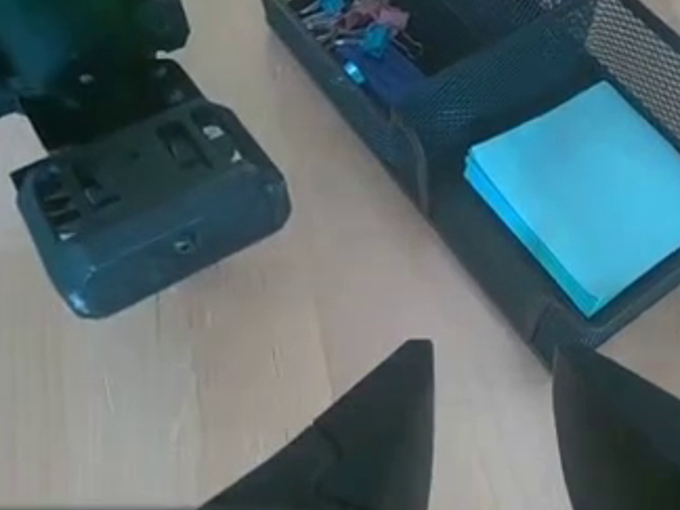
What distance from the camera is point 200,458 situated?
9.42 inches

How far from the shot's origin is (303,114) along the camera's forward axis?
295mm

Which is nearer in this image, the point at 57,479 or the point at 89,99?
the point at 89,99

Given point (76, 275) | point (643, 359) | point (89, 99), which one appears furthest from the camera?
point (643, 359)

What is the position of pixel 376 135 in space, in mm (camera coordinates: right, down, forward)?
(15, -47, 267)

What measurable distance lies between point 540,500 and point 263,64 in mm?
214

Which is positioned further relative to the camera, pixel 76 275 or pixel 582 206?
pixel 582 206

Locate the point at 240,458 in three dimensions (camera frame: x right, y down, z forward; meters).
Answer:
(-0.033, 0.069, 0.237)

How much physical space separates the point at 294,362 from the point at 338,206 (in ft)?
0.213

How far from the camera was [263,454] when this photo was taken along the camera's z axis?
0.237 metres

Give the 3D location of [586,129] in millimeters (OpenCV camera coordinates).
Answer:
(96, -49, 255)

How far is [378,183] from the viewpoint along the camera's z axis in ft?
0.905

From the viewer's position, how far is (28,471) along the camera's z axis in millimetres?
246

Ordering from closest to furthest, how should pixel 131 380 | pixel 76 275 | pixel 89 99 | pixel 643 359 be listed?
pixel 76 275
pixel 89 99
pixel 643 359
pixel 131 380

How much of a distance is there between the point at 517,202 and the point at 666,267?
0.057 metres

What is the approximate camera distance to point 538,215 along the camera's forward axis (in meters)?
0.240

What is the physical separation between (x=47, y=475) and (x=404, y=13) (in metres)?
0.229

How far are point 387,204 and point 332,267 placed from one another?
0.034m

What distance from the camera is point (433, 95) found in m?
0.240

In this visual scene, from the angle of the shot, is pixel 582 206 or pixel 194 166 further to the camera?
pixel 582 206

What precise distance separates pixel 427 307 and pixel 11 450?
0.152 metres

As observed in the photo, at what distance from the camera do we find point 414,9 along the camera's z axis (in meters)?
0.301

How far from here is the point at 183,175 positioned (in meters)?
0.154
